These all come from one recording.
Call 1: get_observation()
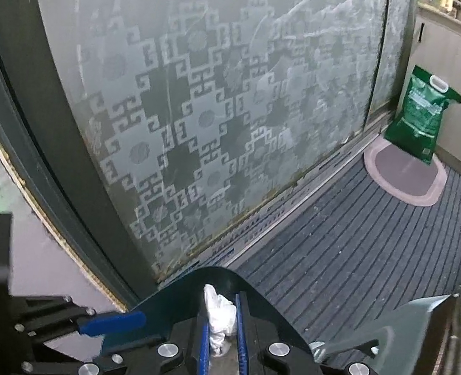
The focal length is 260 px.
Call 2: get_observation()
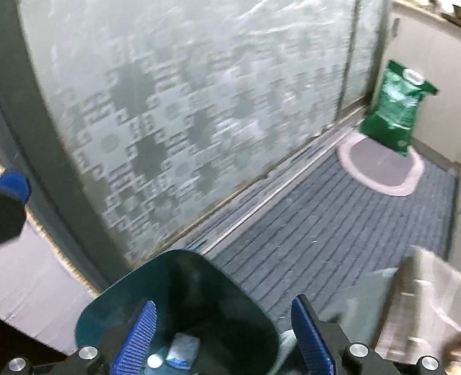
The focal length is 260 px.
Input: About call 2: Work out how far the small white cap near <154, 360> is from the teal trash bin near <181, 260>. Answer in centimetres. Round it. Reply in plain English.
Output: The direct distance between the small white cap near <154, 360> and the teal trash bin near <181, 260> works out to 29 cm.
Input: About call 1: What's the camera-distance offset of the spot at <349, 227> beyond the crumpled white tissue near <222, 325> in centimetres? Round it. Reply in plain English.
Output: With the crumpled white tissue near <222, 325> set to zero depth, the spot at <349, 227> sits at 64 cm.
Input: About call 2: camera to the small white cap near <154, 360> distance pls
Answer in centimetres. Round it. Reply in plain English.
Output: From the lens, the small white cap near <154, 360> is about 46 cm away.
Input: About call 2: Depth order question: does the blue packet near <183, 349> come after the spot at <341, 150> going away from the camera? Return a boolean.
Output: false
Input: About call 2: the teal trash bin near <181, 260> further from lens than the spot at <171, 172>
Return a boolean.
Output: false
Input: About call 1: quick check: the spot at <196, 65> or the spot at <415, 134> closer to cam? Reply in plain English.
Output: In the comparison between the spot at <196, 65> and the spot at <415, 134>, the closer to the camera is the spot at <196, 65>.
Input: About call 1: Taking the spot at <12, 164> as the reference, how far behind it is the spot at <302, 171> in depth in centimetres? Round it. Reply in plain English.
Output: Relative to the spot at <12, 164>, the spot at <302, 171> is further back by 53 cm.
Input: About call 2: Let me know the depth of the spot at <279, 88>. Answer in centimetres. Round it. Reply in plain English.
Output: The range from the camera to the spot at <279, 88> is 57 cm.
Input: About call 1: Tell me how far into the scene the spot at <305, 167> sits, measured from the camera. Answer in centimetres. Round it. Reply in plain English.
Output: The distance between the camera and the spot at <305, 167> comes out to 71 cm.
